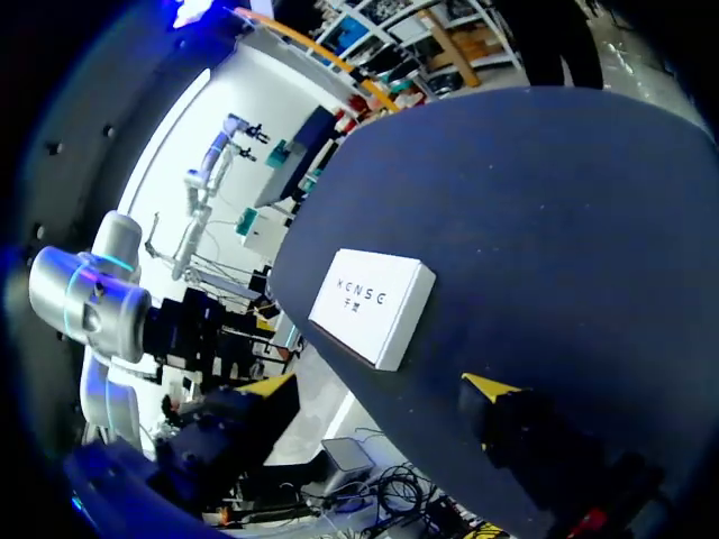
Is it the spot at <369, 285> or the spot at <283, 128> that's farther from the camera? The spot at <283, 128>
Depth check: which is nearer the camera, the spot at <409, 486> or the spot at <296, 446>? The spot at <409, 486>
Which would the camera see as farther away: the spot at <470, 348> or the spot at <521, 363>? The spot at <470, 348>
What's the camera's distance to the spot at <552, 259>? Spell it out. Twenty-one centimetres
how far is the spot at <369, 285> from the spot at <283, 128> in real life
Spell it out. Three hundred forty-seven centimetres
